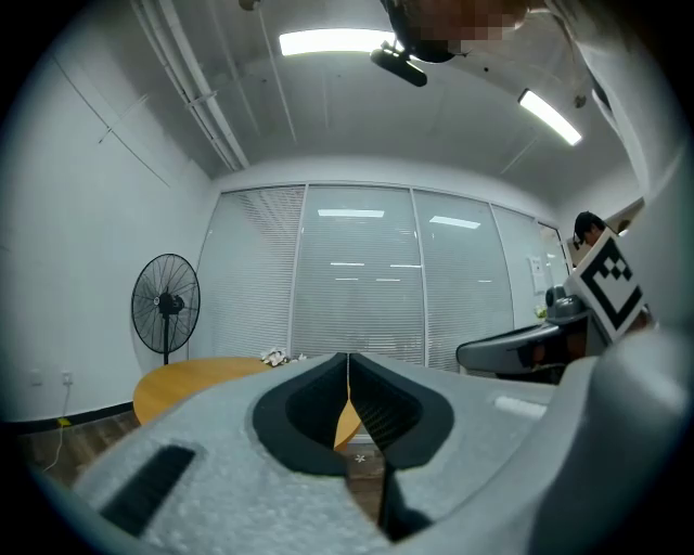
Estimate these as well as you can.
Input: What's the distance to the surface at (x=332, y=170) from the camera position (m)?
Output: 1.61 m
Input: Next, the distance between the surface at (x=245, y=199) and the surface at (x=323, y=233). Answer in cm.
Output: 100 cm
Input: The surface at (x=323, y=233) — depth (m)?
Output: 1.43 m
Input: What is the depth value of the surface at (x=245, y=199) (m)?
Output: 1.53 m
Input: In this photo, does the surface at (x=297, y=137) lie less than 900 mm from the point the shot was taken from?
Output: no
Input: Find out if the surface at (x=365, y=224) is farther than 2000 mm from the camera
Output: no
